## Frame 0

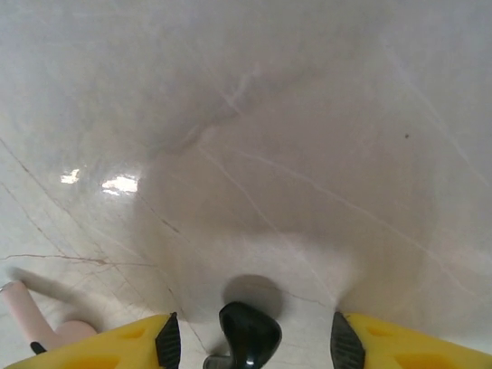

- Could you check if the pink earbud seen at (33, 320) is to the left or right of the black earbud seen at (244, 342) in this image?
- Left.
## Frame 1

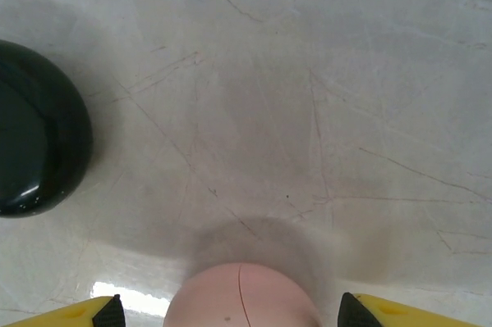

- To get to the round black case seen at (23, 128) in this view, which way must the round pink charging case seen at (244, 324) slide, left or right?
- Left.
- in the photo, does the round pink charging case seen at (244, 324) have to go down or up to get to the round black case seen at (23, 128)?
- Up.
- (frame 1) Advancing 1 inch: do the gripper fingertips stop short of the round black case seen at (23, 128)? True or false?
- False.
